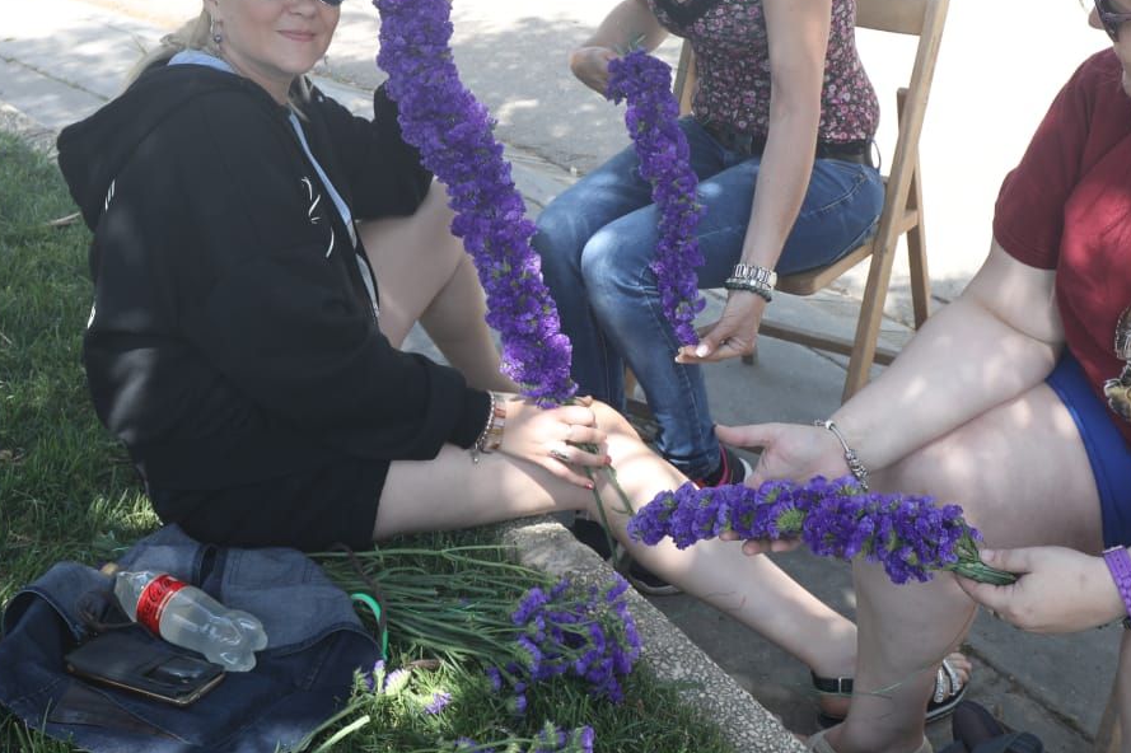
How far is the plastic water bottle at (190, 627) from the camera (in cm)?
240.2
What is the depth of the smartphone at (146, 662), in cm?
232.0
